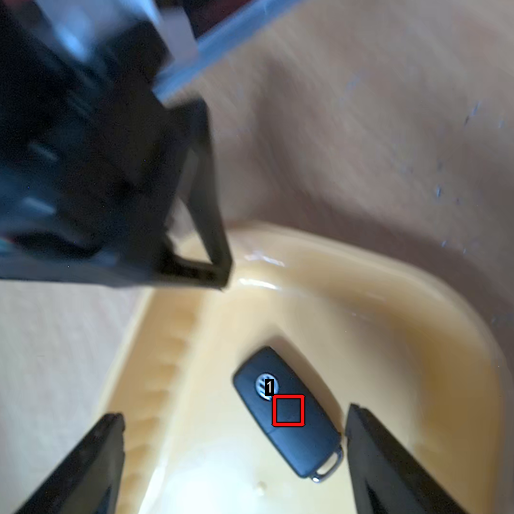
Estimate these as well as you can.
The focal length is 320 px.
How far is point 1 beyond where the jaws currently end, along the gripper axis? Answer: 5.9 centimetres
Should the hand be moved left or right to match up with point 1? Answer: right
